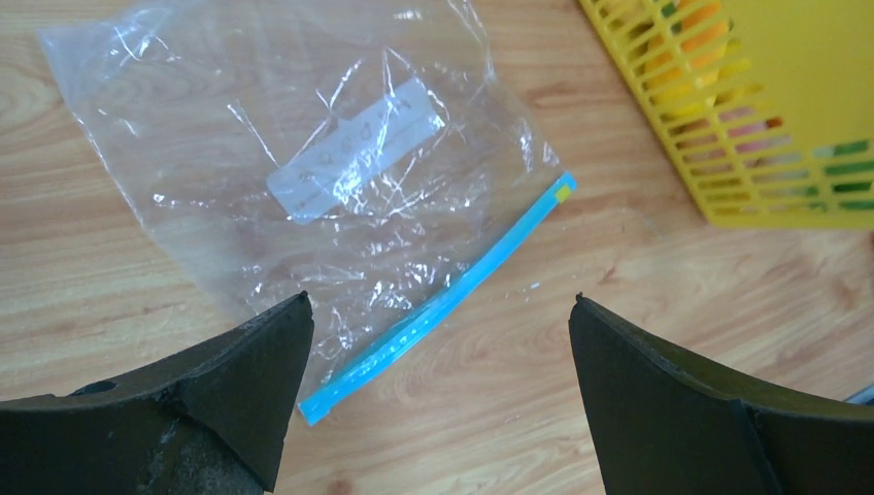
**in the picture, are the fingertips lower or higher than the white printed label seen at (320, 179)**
Lower

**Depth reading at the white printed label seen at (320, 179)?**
0.292 meters

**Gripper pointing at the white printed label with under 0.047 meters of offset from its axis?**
No

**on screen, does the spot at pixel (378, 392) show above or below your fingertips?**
Below

